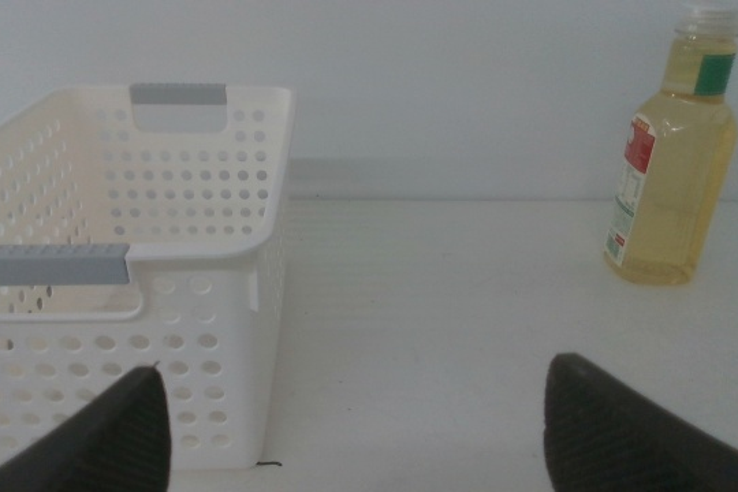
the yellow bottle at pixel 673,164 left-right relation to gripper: right
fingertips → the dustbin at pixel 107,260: 15 centimetres
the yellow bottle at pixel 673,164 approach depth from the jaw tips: 32 centimetres
